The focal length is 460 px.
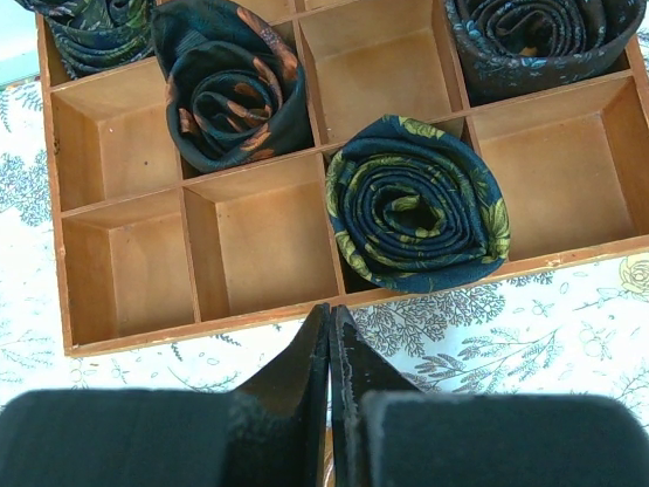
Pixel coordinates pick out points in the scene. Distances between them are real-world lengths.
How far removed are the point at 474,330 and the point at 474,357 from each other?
0.052ft

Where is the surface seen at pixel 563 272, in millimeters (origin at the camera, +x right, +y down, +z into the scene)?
(141, 17, 267)

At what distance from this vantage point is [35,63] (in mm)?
363

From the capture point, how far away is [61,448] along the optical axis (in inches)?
1.25

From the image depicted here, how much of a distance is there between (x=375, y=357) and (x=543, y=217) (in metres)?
0.21

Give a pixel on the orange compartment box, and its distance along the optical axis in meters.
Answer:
(247, 244), 0.303 meters

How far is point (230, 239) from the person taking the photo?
30.6 centimetres

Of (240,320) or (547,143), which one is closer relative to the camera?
(240,320)

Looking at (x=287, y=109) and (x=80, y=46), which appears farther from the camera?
(x=80, y=46)

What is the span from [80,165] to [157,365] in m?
0.15

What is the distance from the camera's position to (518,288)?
270 mm

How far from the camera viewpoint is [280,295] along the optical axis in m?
0.29

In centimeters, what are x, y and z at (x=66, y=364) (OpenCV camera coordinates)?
(-18.3, 8.6, 32.2)

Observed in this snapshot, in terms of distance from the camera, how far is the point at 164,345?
31.0 cm

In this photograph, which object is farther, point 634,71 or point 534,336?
point 534,336

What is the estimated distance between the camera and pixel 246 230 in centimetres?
30.5

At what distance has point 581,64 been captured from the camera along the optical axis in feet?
0.71

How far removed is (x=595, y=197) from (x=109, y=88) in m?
0.31
